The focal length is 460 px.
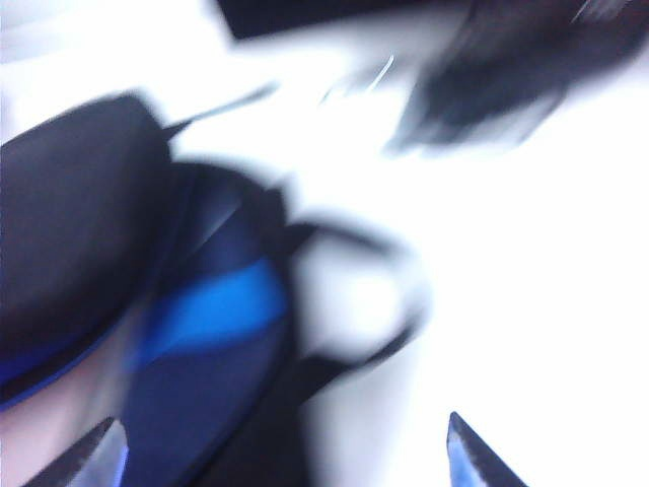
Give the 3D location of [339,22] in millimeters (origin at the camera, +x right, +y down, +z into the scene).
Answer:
(6, -156, 330)

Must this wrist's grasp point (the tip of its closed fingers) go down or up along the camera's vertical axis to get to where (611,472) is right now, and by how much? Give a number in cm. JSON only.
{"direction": "down", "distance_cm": 5.8}

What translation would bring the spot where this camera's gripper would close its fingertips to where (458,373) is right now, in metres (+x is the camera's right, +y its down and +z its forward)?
(0.073, 0.029, 0.136)

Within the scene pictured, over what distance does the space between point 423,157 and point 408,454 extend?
0.680ft

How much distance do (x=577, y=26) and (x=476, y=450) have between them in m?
0.350

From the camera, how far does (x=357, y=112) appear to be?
40.4cm

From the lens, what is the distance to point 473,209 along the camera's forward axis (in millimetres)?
298

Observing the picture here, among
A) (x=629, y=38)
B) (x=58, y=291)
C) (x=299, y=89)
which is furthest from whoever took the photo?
(x=299, y=89)

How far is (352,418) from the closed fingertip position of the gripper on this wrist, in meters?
0.145

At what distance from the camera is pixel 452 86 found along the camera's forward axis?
0.350 meters

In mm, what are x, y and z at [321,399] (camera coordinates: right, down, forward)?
(-4, 81, 237)

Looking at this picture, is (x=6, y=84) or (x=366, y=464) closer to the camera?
(x=366, y=464)

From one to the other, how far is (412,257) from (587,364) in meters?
0.109

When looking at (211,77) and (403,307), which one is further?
(211,77)

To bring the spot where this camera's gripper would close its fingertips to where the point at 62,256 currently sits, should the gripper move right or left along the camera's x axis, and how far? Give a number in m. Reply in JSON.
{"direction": "left", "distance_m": 0.121}

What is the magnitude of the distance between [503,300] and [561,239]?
0.175 ft

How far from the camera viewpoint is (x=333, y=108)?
42.1 centimetres

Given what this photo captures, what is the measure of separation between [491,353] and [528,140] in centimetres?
16.6

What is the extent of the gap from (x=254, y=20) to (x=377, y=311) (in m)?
0.234

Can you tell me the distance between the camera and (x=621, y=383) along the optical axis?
21.2 cm

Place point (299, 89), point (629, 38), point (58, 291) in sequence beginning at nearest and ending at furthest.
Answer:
point (58, 291) → point (629, 38) → point (299, 89)

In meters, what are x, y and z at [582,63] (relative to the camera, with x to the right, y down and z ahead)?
(0.182, -0.129, 0.335)

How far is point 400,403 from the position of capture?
9.04 inches

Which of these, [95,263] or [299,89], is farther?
[299,89]

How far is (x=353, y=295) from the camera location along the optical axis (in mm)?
276

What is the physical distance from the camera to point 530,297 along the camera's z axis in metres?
0.249

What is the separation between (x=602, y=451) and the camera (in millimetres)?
197
